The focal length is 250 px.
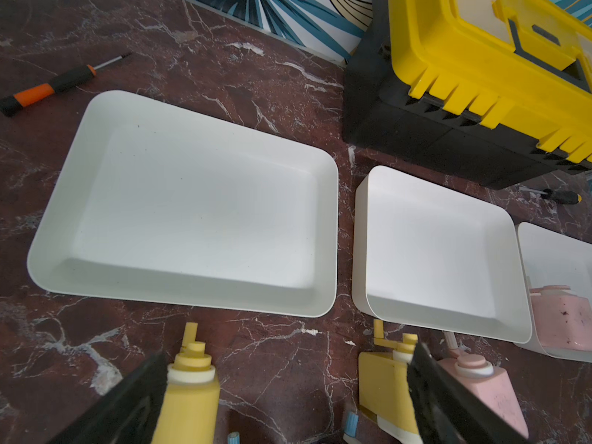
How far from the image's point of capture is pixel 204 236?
0.273 metres

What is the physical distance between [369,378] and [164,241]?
0.260 meters

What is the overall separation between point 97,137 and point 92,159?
2.3cm

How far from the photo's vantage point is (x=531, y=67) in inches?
10.02

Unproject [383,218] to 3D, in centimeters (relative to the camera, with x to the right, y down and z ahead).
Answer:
(12.6, -0.5, 36.8)

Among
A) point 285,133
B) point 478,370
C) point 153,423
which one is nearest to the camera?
point 153,423

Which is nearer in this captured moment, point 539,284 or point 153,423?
point 153,423

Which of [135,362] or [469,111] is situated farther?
[469,111]

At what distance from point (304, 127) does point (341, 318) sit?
25.1cm

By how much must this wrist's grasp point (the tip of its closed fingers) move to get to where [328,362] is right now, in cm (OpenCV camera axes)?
(4.1, 10.0, 19.2)

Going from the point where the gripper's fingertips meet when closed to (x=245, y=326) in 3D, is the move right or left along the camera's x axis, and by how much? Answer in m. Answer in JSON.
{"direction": "left", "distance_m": 0.051}

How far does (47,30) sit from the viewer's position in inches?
10.82

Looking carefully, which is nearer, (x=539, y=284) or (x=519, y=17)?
(x=519, y=17)

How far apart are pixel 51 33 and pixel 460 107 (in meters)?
0.467

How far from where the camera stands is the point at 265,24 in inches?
16.13

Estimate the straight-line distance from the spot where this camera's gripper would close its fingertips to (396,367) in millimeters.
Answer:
194

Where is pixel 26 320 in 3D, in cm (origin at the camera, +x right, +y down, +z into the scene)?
(-23.2, 7.9, 20.4)

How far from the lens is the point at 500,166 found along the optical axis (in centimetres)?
40.0

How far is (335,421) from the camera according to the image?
0.893ft

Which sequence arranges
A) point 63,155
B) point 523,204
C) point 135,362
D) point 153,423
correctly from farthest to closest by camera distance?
point 523,204 > point 63,155 > point 135,362 > point 153,423

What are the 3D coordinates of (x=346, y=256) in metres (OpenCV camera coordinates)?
(0.067, 0.043, 0.333)

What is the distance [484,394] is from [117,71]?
523 millimetres

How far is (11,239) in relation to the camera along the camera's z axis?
0.215m

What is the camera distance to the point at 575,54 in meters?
0.309

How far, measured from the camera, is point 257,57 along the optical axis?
37.2 cm

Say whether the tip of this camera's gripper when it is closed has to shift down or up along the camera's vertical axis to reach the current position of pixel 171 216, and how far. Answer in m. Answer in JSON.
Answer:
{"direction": "up", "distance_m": 0.056}

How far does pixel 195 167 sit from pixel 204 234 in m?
0.077
